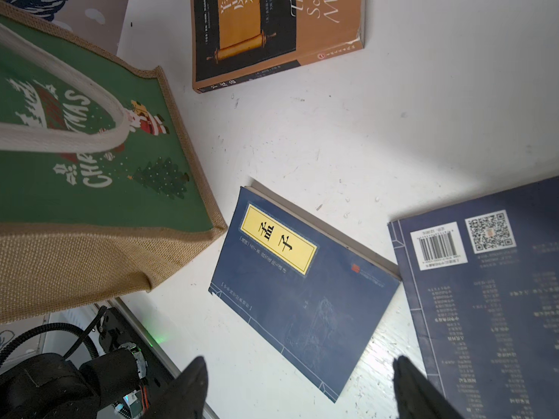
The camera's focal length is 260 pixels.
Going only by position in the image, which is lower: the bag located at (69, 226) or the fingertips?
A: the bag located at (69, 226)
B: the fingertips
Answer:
B
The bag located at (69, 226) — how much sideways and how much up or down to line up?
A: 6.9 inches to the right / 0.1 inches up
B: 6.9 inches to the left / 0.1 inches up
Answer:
B
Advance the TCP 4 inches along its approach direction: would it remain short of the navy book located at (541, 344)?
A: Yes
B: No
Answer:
B
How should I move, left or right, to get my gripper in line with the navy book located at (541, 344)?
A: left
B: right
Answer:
B
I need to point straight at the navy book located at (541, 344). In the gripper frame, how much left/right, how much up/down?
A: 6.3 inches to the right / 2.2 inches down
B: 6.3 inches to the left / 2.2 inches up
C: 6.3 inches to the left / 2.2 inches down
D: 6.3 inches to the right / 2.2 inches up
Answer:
A
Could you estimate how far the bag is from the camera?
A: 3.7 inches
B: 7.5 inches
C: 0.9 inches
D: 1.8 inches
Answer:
B
